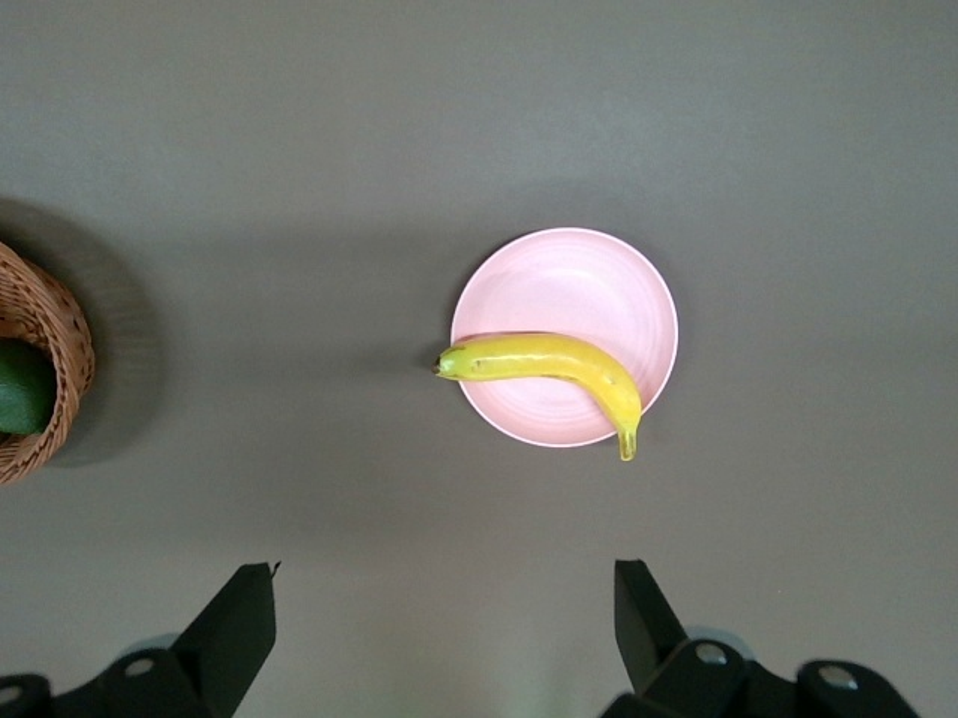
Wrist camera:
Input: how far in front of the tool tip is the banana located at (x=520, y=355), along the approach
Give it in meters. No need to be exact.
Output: 0.33
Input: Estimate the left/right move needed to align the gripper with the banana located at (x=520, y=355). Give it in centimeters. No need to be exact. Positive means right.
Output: +5
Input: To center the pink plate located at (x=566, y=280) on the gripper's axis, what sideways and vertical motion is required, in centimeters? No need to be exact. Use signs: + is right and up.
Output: [+9, +9]
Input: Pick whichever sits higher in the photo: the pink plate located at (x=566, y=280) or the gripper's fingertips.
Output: the pink plate located at (x=566, y=280)
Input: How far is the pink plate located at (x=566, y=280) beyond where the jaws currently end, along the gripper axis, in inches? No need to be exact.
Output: 14
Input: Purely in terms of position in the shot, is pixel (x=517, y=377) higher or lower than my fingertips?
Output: higher
